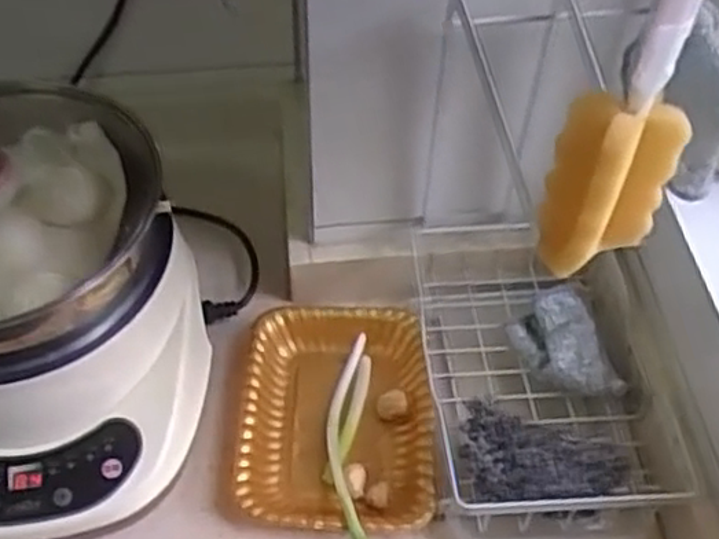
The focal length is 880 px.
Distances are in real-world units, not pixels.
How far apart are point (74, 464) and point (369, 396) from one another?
232 mm

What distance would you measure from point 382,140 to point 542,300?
0.171 metres

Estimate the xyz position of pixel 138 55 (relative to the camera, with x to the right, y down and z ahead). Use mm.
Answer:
(-218, -211, 859)

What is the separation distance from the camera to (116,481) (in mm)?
593

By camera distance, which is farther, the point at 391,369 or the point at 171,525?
the point at 391,369

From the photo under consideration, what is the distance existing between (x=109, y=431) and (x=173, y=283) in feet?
0.376

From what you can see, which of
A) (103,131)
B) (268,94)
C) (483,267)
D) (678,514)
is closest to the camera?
(678,514)

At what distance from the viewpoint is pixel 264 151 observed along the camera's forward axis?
87.6cm

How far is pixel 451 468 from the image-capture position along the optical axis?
607mm

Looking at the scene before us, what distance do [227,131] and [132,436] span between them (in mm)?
367

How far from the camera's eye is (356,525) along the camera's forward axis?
587 millimetres

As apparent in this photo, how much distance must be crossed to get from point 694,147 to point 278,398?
355 mm

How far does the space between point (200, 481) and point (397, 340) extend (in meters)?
0.193

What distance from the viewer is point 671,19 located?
335 mm

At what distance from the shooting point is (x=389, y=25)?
1.854 feet

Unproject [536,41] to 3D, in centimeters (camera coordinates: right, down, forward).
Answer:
(11.3, -14.6, 58.3)

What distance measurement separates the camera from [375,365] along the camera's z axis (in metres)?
0.712

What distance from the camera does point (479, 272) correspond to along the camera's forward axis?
0.747 metres

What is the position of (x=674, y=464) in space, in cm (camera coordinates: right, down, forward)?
(20.8, 12.9, 60.3)

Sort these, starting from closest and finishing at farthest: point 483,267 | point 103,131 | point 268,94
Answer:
point 103,131 → point 483,267 → point 268,94

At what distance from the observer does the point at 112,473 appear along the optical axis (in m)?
0.594

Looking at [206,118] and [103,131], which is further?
[206,118]

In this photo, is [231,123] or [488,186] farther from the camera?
[231,123]
